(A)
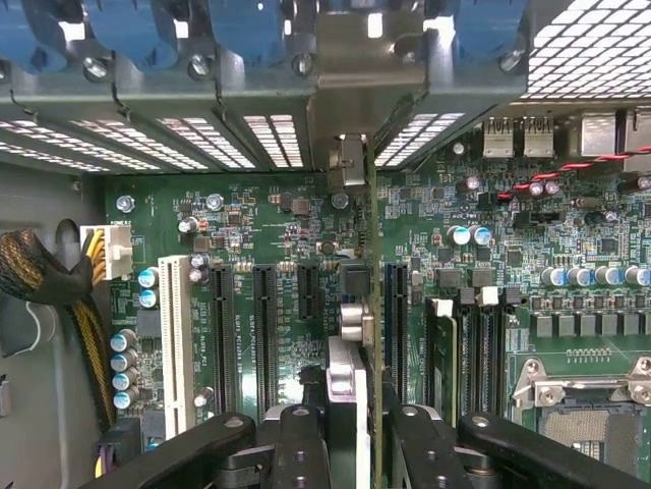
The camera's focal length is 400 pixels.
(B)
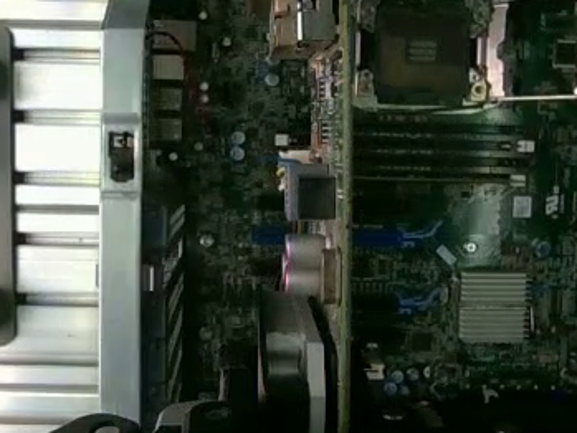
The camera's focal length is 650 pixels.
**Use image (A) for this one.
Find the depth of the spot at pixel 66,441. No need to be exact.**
168 mm.

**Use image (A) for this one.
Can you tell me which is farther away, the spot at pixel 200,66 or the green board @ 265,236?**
I think the green board @ 265,236.

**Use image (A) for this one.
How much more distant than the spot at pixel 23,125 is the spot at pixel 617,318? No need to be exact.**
The spot at pixel 617,318 is 94 mm farther back.

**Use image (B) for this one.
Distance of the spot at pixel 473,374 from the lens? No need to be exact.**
I'd estimate 428 mm.

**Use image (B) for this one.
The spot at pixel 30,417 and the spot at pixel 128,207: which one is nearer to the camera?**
The spot at pixel 128,207, it seems.

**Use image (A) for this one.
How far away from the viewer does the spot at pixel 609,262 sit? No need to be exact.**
Roughly 192 mm from the viewpoint.

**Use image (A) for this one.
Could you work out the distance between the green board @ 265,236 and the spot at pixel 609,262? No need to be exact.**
Best guess: 167 mm.

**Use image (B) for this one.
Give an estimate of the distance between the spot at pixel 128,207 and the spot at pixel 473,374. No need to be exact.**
They're about 272 mm apart.

